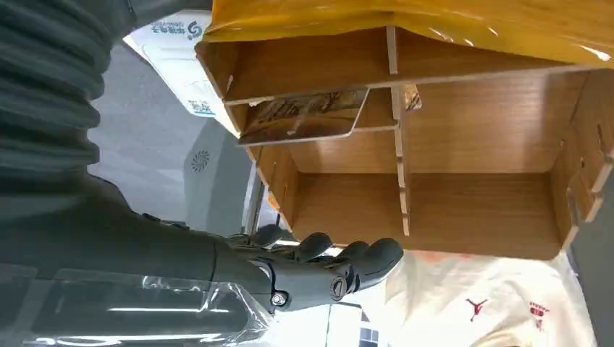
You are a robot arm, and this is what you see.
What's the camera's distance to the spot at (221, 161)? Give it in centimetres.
Looks like 119.5 centimetres.
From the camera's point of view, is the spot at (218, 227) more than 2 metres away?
Nope.
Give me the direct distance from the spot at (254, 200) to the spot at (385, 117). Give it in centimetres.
My estimate is 142.1 centimetres.
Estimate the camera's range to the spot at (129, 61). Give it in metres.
1.540 metres from the camera.
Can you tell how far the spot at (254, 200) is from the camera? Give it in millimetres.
Somewhere near 1550 millimetres.
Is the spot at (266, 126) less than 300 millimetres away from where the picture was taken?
Yep.
